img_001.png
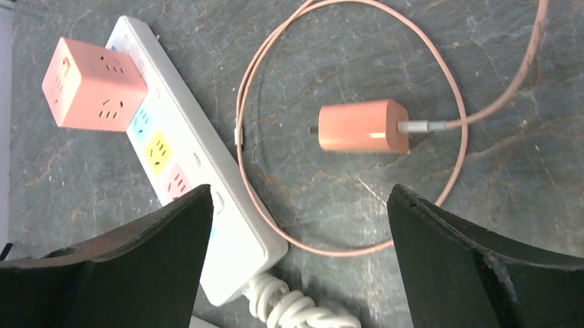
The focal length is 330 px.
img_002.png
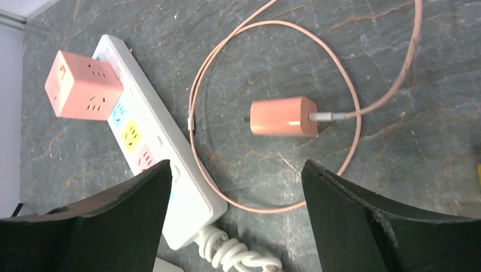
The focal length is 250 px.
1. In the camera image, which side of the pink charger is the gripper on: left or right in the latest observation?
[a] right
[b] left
[a]
